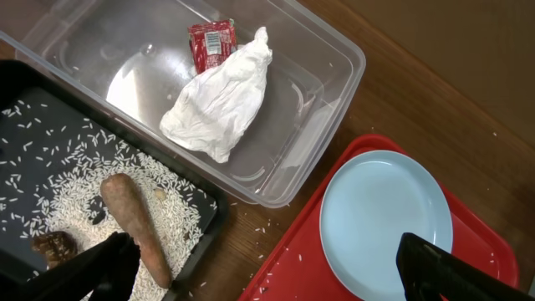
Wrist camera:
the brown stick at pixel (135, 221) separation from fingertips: 8.5 inches
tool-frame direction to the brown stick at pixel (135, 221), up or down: down
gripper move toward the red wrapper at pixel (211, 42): 2.6 inches to the left; 1.9 inches up; 10.6 inches forward
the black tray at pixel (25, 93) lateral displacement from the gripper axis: 10.3 inches to the left
